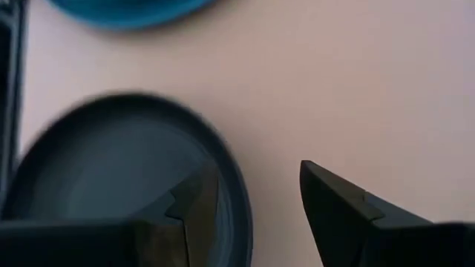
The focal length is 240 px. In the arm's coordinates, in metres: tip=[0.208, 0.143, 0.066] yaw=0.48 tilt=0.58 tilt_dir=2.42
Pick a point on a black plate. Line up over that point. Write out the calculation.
Black plate: pixel (130, 142)
Where the gripper would land: (275, 175)
Offset right in the picture: about -0.123 m
Offset up in the picture: about 0.028 m
Picture right, in the arm's axes = (cos(yaw), sin(yaw)) = (cos(0.48), sin(0.48)) = (0.887, 0.462)
Picture up, in the arm's axes = (-sin(yaw), cos(yaw)) = (-0.462, 0.887)
Move = offset right * picture right + offset up * picture up = -0.123 * (0.887, 0.462) + 0.028 * (-0.462, 0.887) = (-0.122, -0.032) m
New position = tip + move = (0.208, 0.143) + (-0.122, -0.032) = (0.086, 0.111) m
Distance to move = sqrt((-0.122)^2 + (-0.032)^2) = 0.126 m
Lined up to begin with (within 0.02 m)? 0.126 >= 0.02, so no
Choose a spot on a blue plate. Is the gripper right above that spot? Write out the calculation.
Blue plate: pixel (111, 14)
Where the gripper would land: (275, 175)
Offset right in the picture: about -0.143 m
Offset up in the picture: about 0.143 m
Picture right, in the arm's axes = (cos(yaw), sin(yaw)) = (cos(0.48), sin(0.48)) = (0.887, 0.462)
Picture up, in the arm's axes = (-sin(yaw), cos(yaw)) = (-0.462, 0.887)
Move = offset right * picture right + offset up * picture up = -0.143 * (0.887, 0.462) + 0.143 * (-0.462, 0.887) = (-0.193, 0.061) m
New position = tip + move = (0.208, 0.143) + (-0.193, 0.061) = (0.015, 0.204) m
Distance to move = sqrt((-0.193)^2 + 0.061^2) = 0.202 m
Lined up (within 0.02 m)? 0.202 >= 0.02, so no
